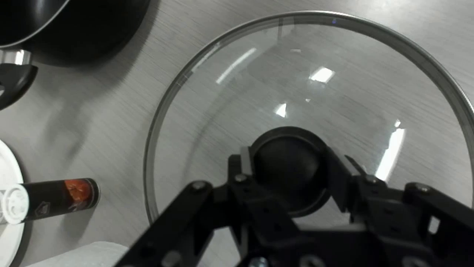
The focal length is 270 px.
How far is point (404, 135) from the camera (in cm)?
24.6
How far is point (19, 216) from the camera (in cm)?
27.8
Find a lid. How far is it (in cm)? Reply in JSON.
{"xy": [351, 96], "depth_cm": 26.4}
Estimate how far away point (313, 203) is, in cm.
16.1
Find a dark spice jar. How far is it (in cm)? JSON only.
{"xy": [60, 198], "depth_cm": 31.1}
